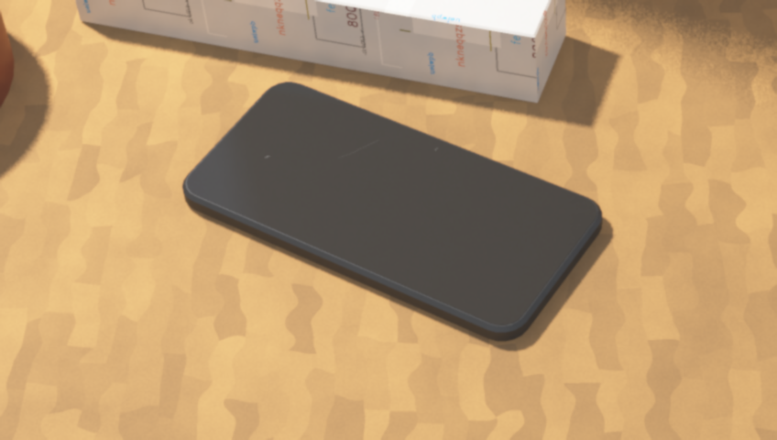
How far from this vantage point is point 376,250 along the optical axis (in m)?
0.738

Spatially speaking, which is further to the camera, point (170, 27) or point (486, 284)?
point (170, 27)

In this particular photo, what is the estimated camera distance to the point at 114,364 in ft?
2.369

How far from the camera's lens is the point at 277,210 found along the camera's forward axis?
756 mm

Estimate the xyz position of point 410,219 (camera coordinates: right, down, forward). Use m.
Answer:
(0.008, 0.000, 0.747)

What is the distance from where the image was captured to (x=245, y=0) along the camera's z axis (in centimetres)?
80.7

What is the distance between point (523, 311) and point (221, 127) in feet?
0.522

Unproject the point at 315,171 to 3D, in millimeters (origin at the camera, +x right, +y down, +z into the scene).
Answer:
(-28, -18, 768)

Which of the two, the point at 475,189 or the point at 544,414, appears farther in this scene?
the point at 475,189

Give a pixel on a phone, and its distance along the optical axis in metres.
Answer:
(396, 209), 0.751 metres

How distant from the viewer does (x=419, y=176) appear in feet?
2.499

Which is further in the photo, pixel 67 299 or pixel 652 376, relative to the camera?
pixel 67 299

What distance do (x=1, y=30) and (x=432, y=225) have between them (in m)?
0.202

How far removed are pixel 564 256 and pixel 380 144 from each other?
0.091 m

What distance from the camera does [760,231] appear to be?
0.740m

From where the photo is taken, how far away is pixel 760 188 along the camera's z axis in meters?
0.755

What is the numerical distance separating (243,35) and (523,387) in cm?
20.9

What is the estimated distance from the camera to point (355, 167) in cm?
76.8
